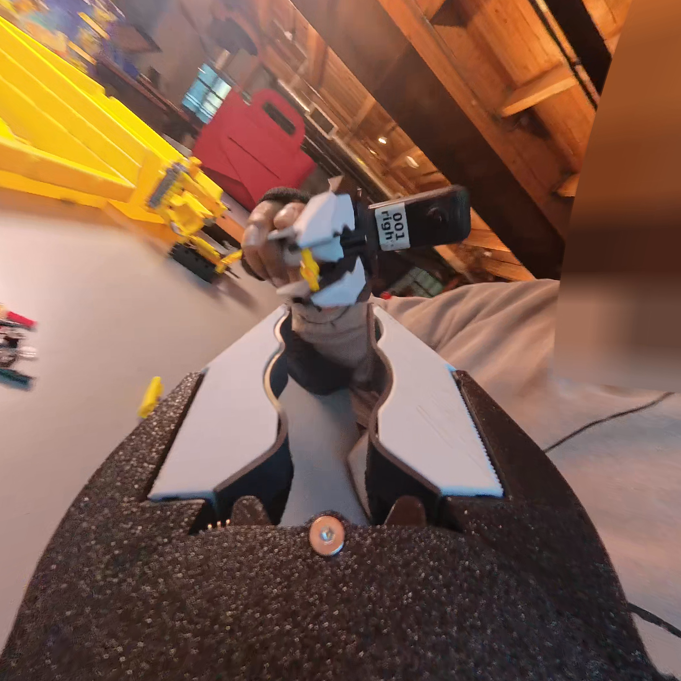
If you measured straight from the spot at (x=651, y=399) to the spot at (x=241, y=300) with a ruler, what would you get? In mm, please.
492
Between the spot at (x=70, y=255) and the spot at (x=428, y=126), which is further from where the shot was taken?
spot at (x=428, y=126)
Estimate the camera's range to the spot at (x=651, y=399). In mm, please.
215
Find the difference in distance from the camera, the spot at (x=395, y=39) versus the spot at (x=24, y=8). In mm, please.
2963
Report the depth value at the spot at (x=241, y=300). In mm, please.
509
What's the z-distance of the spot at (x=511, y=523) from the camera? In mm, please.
58
